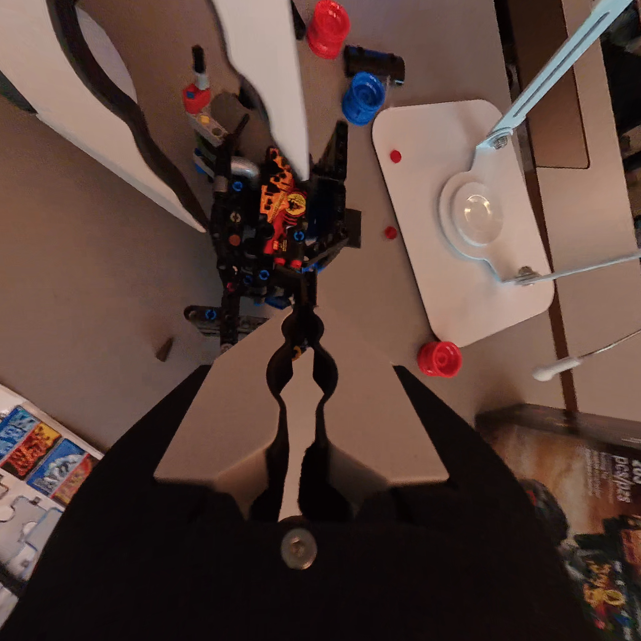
<question>Tell me the distance from the viewpoint to the point at [473, 384]. Use m.</question>
<answer>0.297</answer>
<question>Which of these is closer to the viewer: the point at [14, 460] or the point at [465, 35]?</question>
<answer>point at [14, 460]</answer>
<question>What is the distance between the point at [463, 93] and the point at [14, 460], measured point to point? Use m.</question>
<answer>0.478</answer>
<question>Give me the direct distance from the point at [534, 362] to the point at [473, 384]. Use m.</question>
<answer>0.084</answer>
